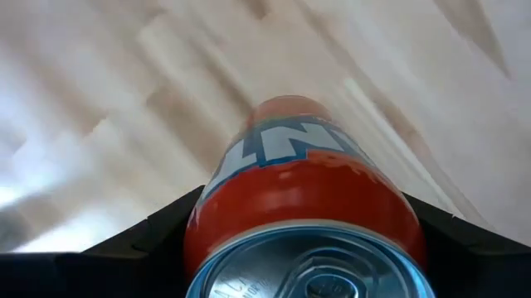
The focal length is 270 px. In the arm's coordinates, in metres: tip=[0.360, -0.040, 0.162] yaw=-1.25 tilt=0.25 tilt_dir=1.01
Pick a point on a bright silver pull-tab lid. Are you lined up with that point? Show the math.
Bright silver pull-tab lid: pixel (297, 261)
Where the gripper would land: (292, 198)
Error right in the picture ≈ 0.005 m
Error up in the picture ≈ 0.003 m
Picture right, in the arm's axes = (cos(yaw), sin(yaw)) = (cos(-1.25), sin(-1.25)) = (0.315, -0.949)
Picture up, in the arm's axes = (-sin(yaw), cos(yaw)) = (0.949, 0.315)
Move = error right × picture right + error up × picture up = 0.005 × (0.315, -0.949) + 0.003 × (0.949, 0.315) = (0.004, -0.004) m
New position = tip + move = (0.360, -0.040) + (0.004, -0.004) = (0.364, -0.044) m
Length of the move = √(0.004² + (-0.004)²) = 0.006 m
Lined up (within 0.02 m)? 0.006 < 0.02, so yes
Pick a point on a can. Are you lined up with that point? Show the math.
Can: pixel (303, 228)
Where the gripper would land: (292, 198)
Error right in the picture ≈ 0.006 m
Error up in the picture ≈ 0.013 m (as if seen from straight overhead; perspective puts the point's pixel below the landing spot)
Picture right, in the arm's axes = (cos(yaw), sin(yaw)) = (cos(-1.25), sin(-1.25)) = (0.315, -0.949)
Picture up, in the arm's axes = (-sin(yaw), cos(yaw)) = (0.949, 0.315)
Move = error right × picture right + error up × picture up = 0.006 × (0.315, -0.949) + 0.013 × (0.949, 0.315) = (0.014, -0.002) m
New position = tip + move = (0.360, -0.040) + (0.014, -0.002) = (0.374, -0.042) m
Length of the move = √(0.014² + (-0.002)²) = 0.014 m
Lined up (within 0.02 m)? 0.014 < 0.02, so yes
